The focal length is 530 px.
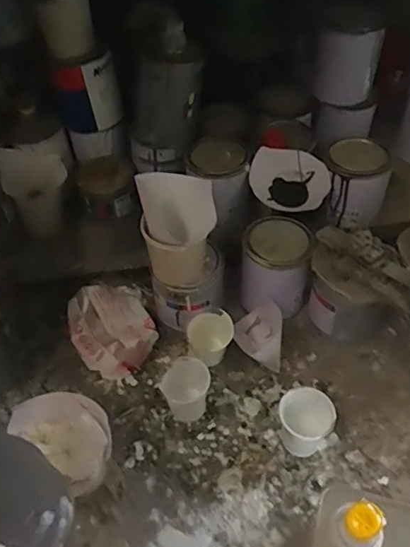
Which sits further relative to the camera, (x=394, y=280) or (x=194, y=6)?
(x=194, y=6)

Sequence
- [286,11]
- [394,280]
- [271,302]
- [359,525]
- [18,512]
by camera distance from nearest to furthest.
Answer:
[18,512] < [359,525] < [394,280] < [271,302] < [286,11]

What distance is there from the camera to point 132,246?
2.846ft

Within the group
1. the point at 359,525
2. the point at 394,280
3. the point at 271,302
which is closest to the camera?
the point at 359,525

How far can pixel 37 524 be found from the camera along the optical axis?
14.66 inches

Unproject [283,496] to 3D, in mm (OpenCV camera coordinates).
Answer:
(99, 282, 698)

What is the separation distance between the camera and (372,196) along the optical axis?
2.827 ft

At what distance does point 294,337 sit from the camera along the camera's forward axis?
2.786ft

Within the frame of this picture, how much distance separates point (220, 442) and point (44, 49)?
2.152ft

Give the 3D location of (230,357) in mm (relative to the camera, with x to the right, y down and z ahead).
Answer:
(38, 126, 816)

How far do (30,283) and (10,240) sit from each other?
87 millimetres

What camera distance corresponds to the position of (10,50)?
2.763 feet

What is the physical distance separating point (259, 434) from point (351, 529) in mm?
255

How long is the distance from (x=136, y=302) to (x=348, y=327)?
0.33m

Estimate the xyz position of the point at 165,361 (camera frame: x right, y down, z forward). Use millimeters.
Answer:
(-62, 135, 827)

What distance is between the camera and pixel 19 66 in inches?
33.26

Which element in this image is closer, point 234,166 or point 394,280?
point 394,280

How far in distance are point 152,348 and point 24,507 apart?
0.45m

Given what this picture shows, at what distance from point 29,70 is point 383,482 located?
31.39 inches

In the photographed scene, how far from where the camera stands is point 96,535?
0.66 meters

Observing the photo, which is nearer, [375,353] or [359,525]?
[359,525]

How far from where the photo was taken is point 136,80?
32.92 inches

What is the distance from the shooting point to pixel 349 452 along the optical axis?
2.409 ft
